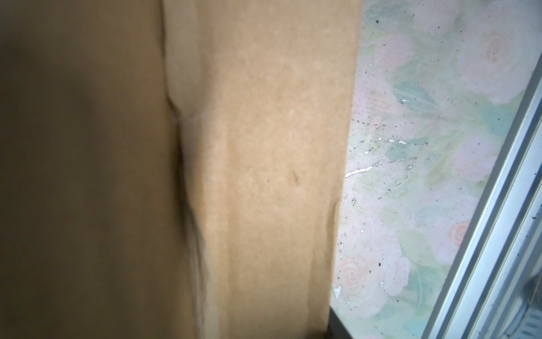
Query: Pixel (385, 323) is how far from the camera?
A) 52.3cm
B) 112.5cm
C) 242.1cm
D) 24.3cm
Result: D
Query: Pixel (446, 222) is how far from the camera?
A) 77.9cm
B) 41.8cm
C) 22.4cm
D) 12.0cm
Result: C
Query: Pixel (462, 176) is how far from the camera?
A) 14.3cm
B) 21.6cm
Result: B
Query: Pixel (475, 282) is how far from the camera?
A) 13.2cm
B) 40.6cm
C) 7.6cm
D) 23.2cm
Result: D
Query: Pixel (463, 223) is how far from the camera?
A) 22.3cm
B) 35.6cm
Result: A
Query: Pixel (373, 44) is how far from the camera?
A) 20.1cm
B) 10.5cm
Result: A
